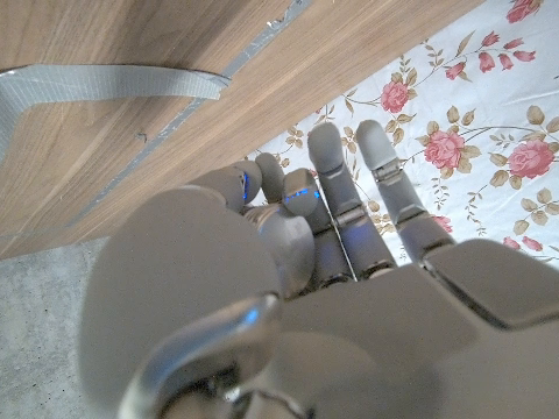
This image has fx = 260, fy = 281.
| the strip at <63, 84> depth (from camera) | 9.3 in. |
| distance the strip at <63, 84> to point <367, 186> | 17.1 in. |
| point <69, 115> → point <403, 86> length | 18.3 in. |
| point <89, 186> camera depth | 18.3 in. |
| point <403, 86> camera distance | 17.1 in. |
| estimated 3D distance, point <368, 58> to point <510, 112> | 8.4 in. |
